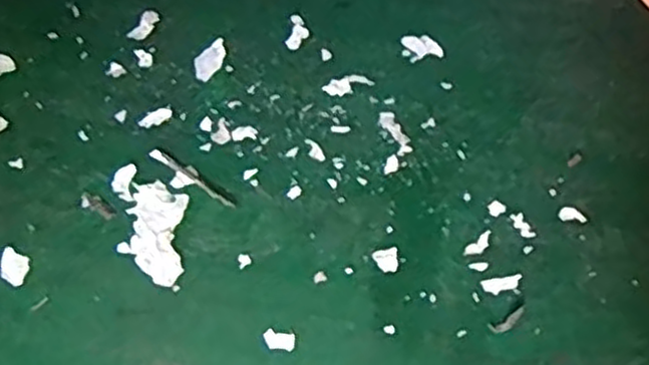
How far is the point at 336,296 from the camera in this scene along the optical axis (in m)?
0.661

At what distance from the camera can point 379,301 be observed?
661mm

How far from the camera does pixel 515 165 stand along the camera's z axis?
74.9cm

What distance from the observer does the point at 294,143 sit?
74.6 cm

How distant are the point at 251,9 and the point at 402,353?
0.419 meters

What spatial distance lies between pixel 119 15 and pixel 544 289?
526 mm

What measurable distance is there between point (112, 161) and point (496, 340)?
1.277 ft

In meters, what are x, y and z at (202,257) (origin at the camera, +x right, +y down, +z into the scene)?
(-0.110, 0.067, 0.676)

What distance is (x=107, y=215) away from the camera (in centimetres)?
69.1

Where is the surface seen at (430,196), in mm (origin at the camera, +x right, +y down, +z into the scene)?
(101, 13, 725)

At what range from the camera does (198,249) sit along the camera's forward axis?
2.233 ft

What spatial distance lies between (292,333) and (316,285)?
0.048 meters

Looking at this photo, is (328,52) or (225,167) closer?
(225,167)

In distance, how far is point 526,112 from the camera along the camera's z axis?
2.578ft

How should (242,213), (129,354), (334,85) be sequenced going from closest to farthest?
(129,354) < (242,213) < (334,85)

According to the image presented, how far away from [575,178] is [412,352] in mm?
248

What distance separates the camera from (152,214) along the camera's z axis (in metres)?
0.695

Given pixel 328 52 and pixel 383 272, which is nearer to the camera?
pixel 383 272

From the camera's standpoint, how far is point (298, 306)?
0.654 m

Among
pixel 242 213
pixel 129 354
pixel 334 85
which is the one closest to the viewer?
pixel 129 354

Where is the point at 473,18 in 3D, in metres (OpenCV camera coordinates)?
(0.167, -0.184, 0.851)

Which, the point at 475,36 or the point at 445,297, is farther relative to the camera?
the point at 475,36

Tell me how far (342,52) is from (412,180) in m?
0.173
